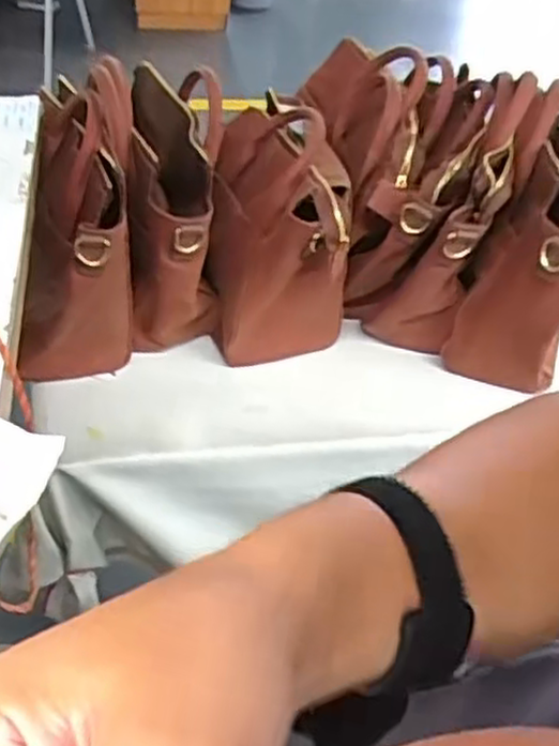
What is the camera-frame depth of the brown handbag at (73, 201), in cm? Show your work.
Edge pixels: (96, 65), (94, 376)
Physical size across the line of sight ≈ 30.3 cm
Size in pixels = √((96 − 94)² + (376 − 65)²) = 311 px
Focal length ≈ 790 px
Distance from the camera = focal length × physical size ÷ size in pixels = 790 × 30.3 ÷ 311 = 77.0 cm
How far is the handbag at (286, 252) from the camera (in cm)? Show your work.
Edge pixels: (277, 108), (277, 360)
Physical size across the line of sight ≈ 25.9 cm
Size in pixels = 360 − 108 = 252 px
Distance from the camera = focal length × physical size ÷ size in pixels = 790 × 25.9 ÷ 252 = 81.2 cm
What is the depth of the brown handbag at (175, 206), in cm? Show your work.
Edge pixels: (149, 63), (142, 352)
Physical size across the line of sight ≈ 29.6 cm
Size in pixels = √((149 − 142)² + (352 − 63)²) = 289 px
Distance from the camera = focal length × physical size ÷ size in pixels = 790 × 29.6 ÷ 289 = 80.9 cm
